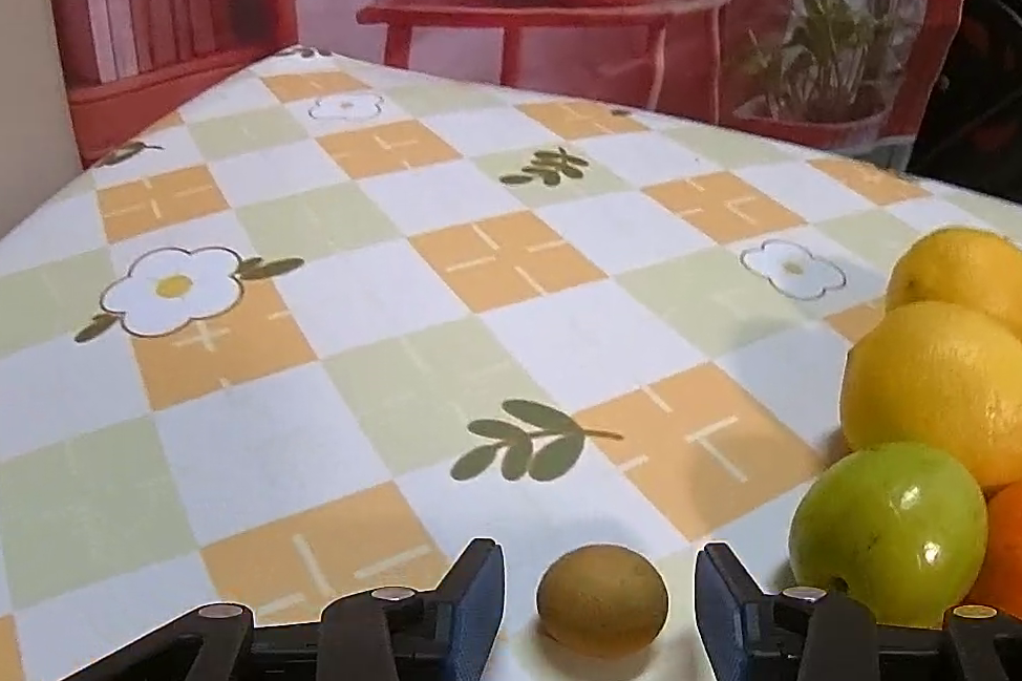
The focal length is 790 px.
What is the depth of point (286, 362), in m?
0.233
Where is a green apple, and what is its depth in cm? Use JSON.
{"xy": [893, 525], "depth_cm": 16.0}
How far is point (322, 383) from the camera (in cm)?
22.9
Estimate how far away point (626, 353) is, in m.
0.257
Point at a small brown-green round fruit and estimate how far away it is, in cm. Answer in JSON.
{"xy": [601, 600], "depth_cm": 15.9}
